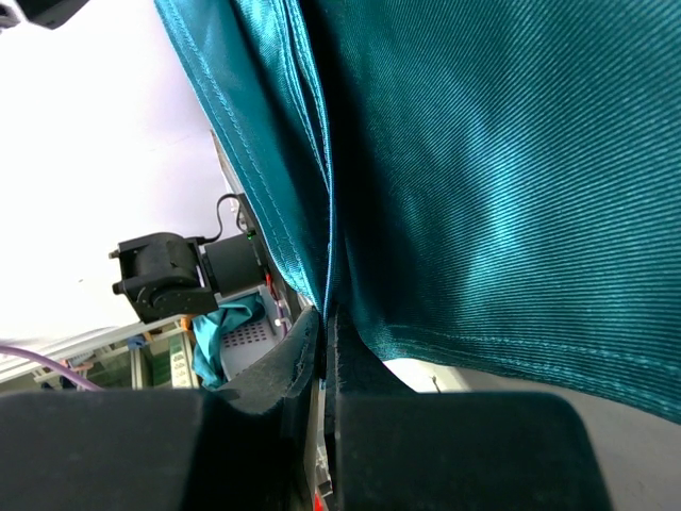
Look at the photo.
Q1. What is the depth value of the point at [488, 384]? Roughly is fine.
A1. 13 cm

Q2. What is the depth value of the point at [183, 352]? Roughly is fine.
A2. 241 cm

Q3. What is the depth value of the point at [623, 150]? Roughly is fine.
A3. 6 cm

